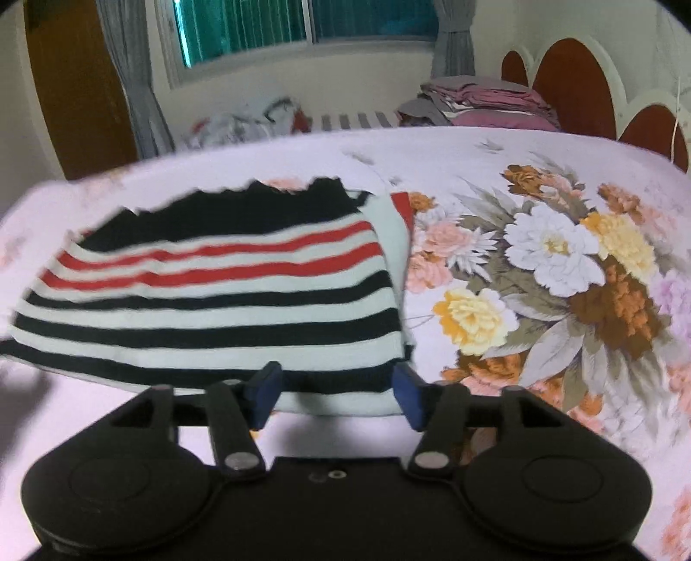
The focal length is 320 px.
The range from the camera to the spot at pixel (467, 368) is 20.2 centimetres.
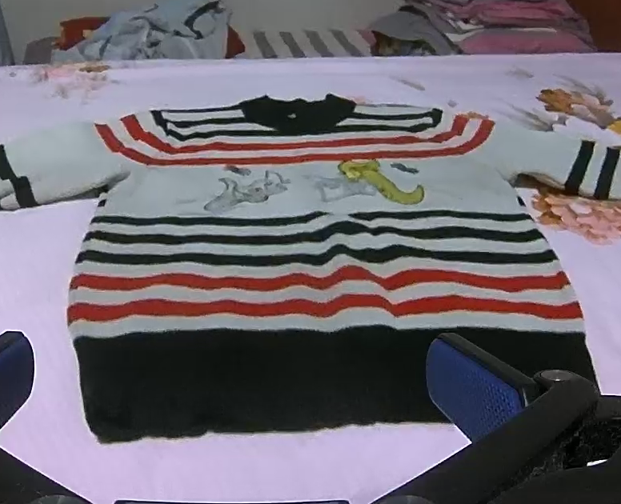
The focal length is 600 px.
The range from the camera to the spot at pixel (355, 24) is 233.0 centimetres.
